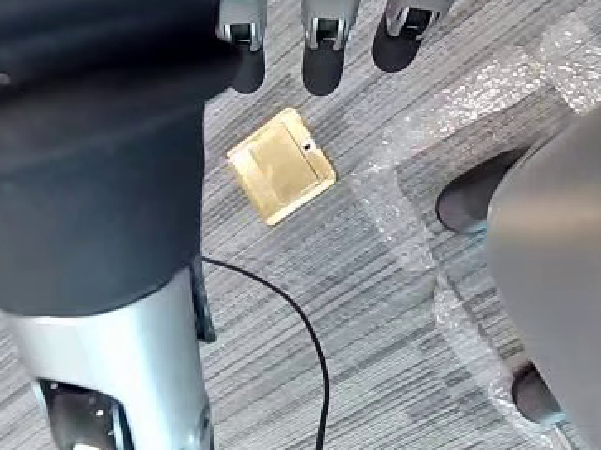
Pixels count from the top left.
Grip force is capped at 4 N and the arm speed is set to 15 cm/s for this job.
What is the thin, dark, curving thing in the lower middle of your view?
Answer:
It looks like a black cable lying across the grey surface.
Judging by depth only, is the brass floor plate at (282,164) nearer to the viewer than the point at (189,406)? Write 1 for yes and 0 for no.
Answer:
0
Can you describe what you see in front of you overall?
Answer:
I see a grey, streaky-patterned surface with a gold-coloured square plate on it, strips of clear tape and a black cable. Robotic fingers with dark tips show at the top, and large dark and silver parts fill much of the left side. A grey rounded shape covers part of the right side.
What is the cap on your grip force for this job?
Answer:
My grip force is capped at 4 N.
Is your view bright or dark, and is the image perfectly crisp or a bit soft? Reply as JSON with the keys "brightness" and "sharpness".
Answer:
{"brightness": "bright", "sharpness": "a bit soft"}
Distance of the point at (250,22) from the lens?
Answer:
I'd estimate 142 mm.
